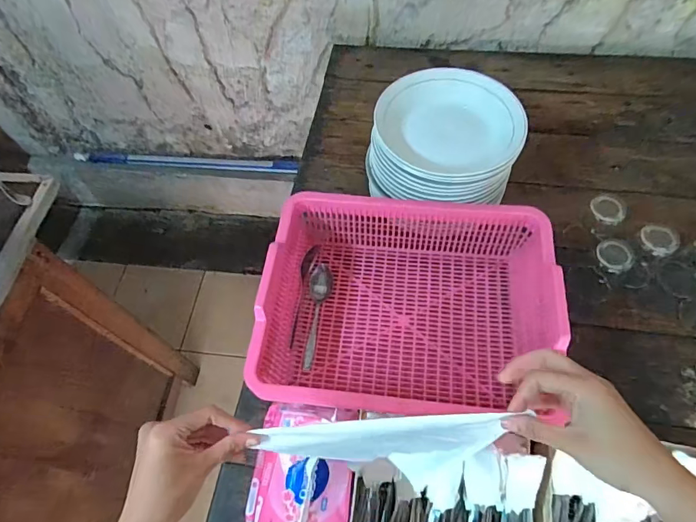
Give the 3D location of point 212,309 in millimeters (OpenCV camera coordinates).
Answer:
(-471, 167, 1527)

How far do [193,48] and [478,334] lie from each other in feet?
3.412

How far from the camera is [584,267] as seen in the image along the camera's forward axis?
720mm

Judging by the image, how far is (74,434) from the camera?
0.871m

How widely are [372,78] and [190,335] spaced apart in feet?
3.384

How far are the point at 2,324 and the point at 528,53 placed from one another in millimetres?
1169

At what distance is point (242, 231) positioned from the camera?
1672 millimetres

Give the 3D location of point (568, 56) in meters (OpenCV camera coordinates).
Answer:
(0.506, -0.468, 1.006)

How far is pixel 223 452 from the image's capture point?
0.364 metres

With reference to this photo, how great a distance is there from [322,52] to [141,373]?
0.922m

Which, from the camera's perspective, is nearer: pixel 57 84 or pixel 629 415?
pixel 629 415

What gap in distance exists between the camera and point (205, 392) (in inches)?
53.30

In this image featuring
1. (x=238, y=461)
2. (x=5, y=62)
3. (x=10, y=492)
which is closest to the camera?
(x=238, y=461)

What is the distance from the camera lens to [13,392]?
719 millimetres

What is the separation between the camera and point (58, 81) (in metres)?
1.334

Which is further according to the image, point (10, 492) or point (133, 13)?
point (133, 13)

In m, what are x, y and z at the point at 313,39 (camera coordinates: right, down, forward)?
(-0.086, -0.559, 1.110)

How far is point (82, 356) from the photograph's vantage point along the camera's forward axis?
2.863 feet

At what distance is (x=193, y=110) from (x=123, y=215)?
57.9cm

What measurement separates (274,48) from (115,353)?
0.837 metres

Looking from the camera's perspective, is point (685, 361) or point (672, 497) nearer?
point (672, 497)

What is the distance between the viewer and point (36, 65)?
1.289 metres

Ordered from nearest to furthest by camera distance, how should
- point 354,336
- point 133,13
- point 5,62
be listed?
point 354,336 < point 133,13 < point 5,62
